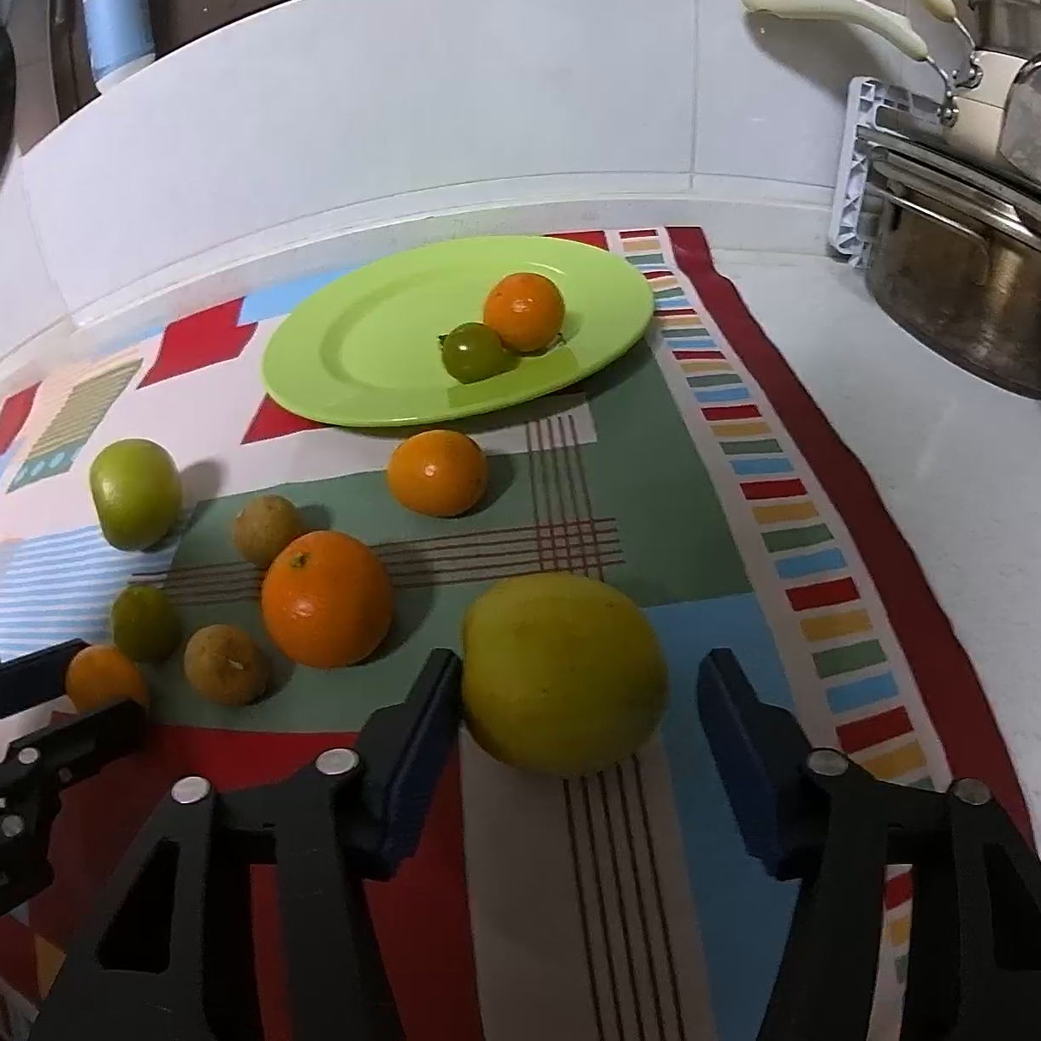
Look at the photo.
Operator: For a two-finger grasp, how wide is the yellow-green round fruit seen at (x=565, y=676) in metres? Round it.
Robot: 0.04
Operator: Is it the large orange seen at (x=328, y=591) or the green plate that's farther from the camera?
Robot: green plate
Operator: The yellow-green round fruit seen at (x=565, y=676) — depth in metres? Round it.
Robot: 0.10
